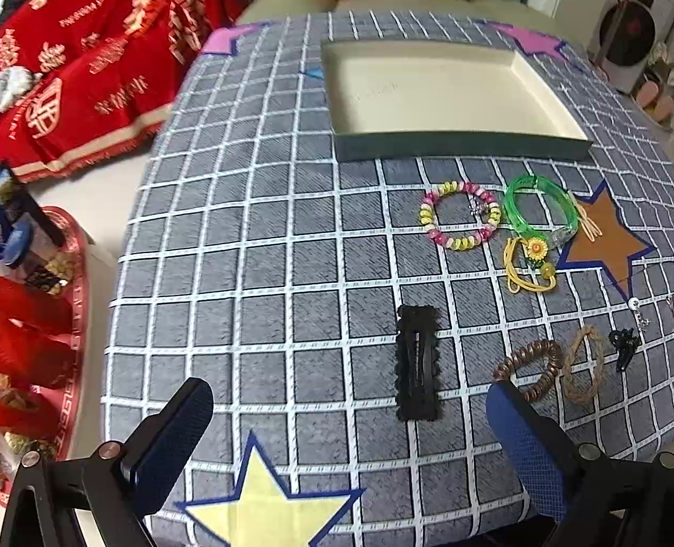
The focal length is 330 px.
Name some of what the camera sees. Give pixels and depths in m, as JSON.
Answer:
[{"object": "black hair clip", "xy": [417, 362], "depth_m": 0.210}, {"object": "shallow tray", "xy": [450, 145], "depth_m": 0.277}]

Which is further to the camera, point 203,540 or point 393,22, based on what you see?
point 393,22

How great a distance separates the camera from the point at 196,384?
0.308 ft

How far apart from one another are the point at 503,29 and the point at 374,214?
1.860ft

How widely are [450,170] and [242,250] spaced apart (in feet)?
0.658

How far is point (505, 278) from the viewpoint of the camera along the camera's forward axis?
23.4 cm

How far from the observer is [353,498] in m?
0.175

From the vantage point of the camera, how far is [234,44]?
442 millimetres

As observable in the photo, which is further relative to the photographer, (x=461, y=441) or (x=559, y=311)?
(x=559, y=311)

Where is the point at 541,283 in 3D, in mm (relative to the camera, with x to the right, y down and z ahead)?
(168, 6, 231)

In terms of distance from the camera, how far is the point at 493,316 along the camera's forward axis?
0.222 metres

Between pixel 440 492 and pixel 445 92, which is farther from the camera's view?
pixel 445 92

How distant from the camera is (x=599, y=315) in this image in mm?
214

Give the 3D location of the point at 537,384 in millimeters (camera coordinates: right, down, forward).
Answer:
(146, 80, 196)

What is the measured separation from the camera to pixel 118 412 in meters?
0.202

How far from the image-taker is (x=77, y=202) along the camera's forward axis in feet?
3.540

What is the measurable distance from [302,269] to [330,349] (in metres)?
0.066

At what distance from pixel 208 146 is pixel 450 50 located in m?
0.347
